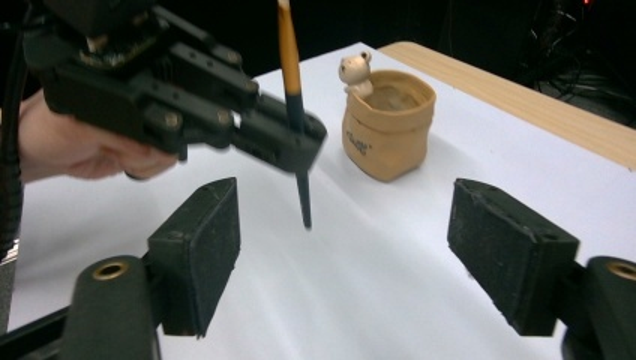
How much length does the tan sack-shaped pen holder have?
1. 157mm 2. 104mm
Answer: 2.
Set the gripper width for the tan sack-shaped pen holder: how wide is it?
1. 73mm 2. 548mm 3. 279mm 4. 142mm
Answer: 1.
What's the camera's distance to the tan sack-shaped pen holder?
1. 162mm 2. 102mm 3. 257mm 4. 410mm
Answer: 3.
